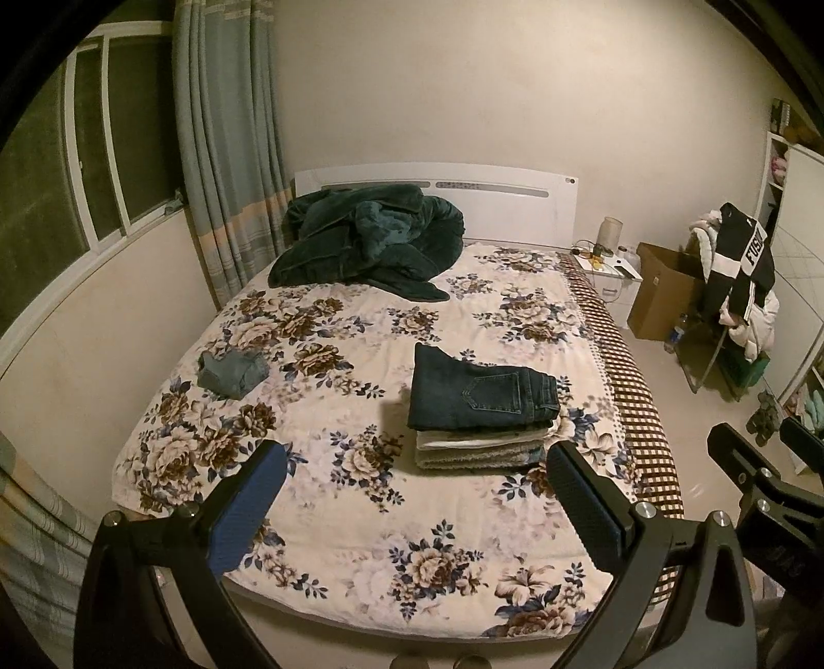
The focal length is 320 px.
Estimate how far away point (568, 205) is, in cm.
168.3
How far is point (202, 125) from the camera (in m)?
0.91
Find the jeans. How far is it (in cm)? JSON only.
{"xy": [453, 393], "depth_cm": 68.3}
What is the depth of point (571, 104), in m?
1.29
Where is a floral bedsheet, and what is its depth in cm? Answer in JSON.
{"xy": [373, 542], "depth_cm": 61.8}
